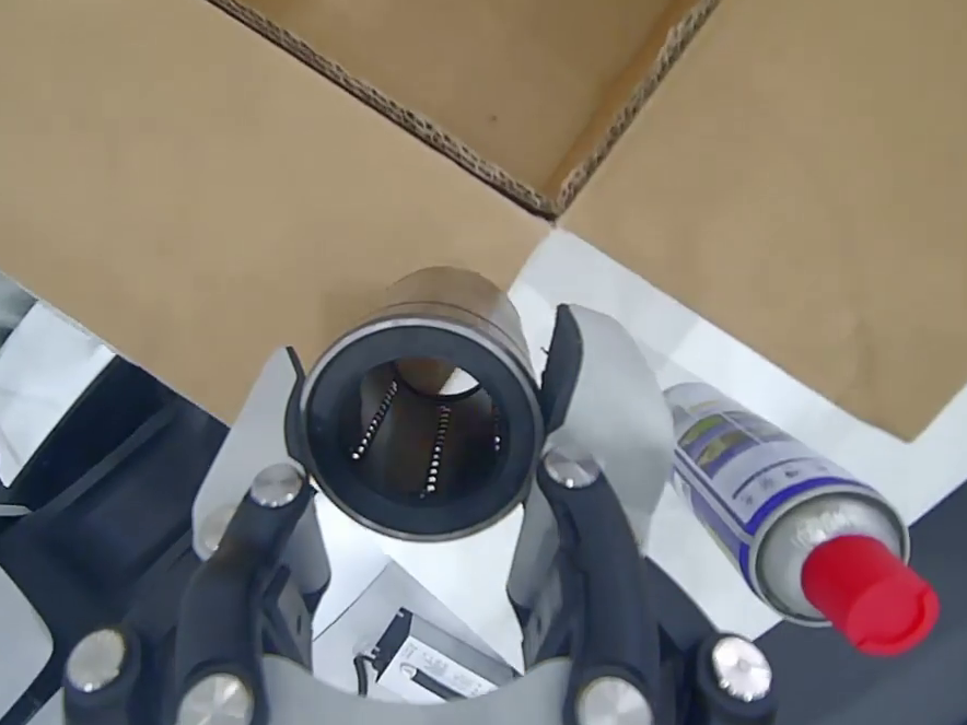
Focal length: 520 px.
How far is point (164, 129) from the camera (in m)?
0.186
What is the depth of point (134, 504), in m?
0.692
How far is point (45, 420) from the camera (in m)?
0.697
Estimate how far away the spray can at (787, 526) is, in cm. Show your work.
True span ≈ 6.5 cm
Edge pixels: (749, 587), (830, 460)
Span in the image = sqrt((830 - 749)^2 + (587 - 460)^2) = 151 px
Distance from the camera = focal length * true span / span in the image = 520 * 6.5 / 151 = 22.4 cm
